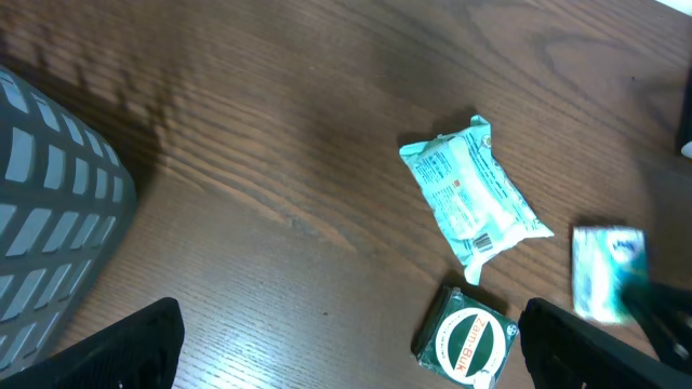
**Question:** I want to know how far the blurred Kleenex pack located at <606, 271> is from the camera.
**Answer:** 28.5 centimetres

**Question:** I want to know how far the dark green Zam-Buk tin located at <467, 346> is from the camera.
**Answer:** 26.7 centimetres

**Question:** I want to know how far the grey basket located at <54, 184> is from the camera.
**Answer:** 16.6 centimetres

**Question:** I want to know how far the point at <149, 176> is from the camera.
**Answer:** 28.6 centimetres

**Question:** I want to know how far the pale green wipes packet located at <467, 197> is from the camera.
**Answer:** 27.8 centimetres

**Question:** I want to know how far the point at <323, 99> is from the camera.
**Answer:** 31.0 centimetres

